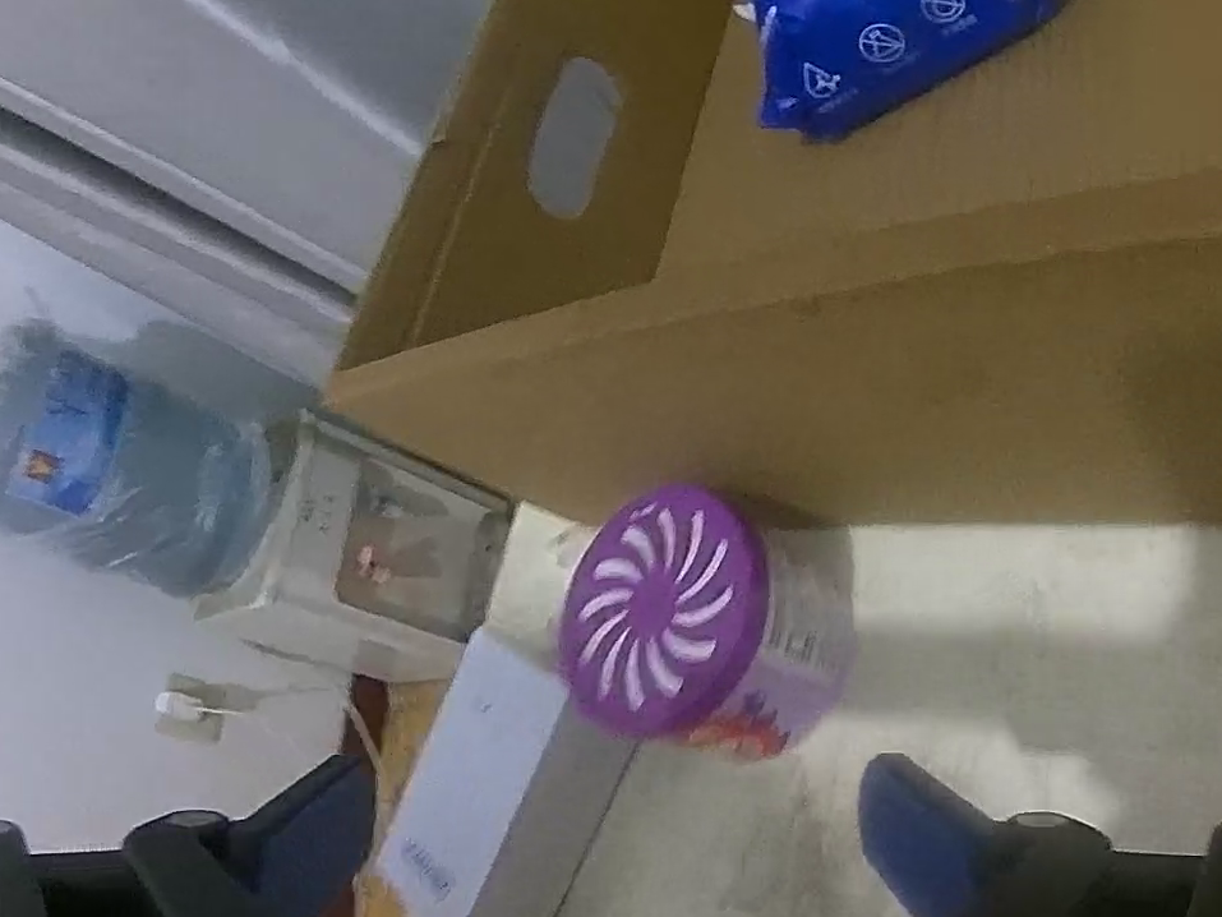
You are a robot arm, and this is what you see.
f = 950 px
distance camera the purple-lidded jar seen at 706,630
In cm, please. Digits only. 22.2
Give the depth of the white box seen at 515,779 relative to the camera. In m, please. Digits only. 0.278
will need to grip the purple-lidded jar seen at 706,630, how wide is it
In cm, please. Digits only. 7.7
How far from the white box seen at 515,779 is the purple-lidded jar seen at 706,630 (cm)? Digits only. 9.2
